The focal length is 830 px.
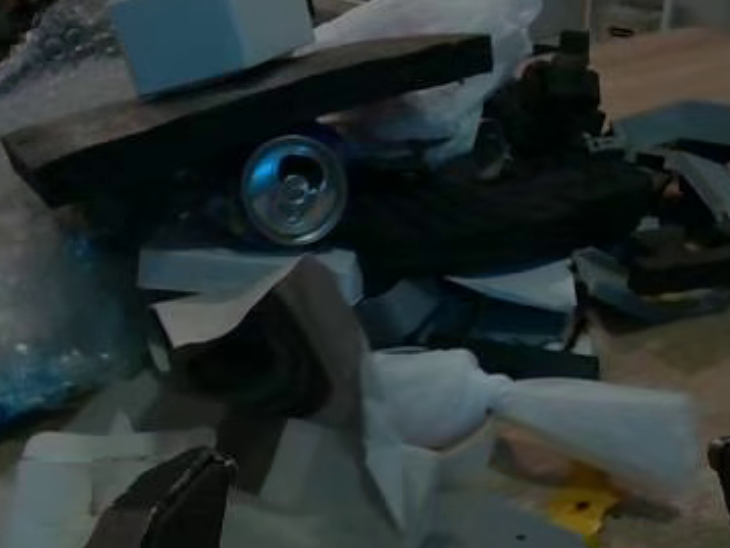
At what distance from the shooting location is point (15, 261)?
448mm

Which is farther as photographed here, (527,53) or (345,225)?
(527,53)

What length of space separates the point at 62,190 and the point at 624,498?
26.8 cm

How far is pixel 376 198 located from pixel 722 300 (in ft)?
0.633

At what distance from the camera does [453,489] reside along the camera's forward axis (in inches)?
13.49

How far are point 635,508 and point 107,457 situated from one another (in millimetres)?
218

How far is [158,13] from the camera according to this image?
0.437 metres

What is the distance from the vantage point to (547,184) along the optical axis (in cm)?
50.7

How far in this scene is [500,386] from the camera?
356 millimetres

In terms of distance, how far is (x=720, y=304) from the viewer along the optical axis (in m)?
0.442

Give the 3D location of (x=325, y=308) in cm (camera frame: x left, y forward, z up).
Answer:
(1.5, 32.3, -1.4)

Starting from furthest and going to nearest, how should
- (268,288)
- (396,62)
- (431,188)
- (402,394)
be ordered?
(431,188)
(396,62)
(402,394)
(268,288)

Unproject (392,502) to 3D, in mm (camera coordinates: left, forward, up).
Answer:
(-10, 300, -83)

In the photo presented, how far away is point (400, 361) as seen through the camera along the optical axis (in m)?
0.368

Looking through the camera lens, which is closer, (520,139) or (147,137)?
(147,137)

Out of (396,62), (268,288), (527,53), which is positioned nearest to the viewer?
(268,288)

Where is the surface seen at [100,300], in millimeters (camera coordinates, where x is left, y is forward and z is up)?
(134, 434, -14)

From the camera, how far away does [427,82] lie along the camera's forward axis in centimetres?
43.5

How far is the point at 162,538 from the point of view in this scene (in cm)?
8.5

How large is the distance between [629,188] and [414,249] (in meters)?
0.156

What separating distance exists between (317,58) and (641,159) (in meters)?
0.216

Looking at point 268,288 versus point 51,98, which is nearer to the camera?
point 268,288
